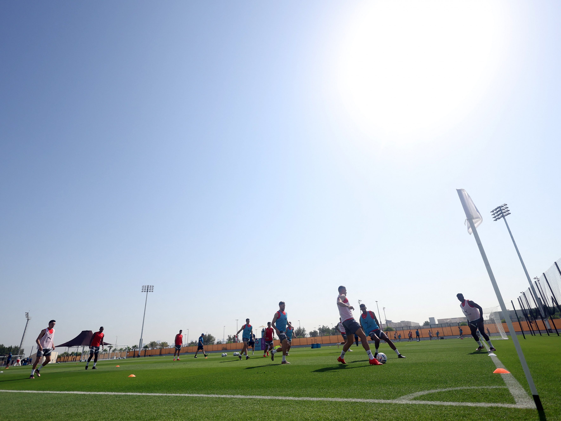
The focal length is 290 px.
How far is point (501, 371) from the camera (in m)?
4.71
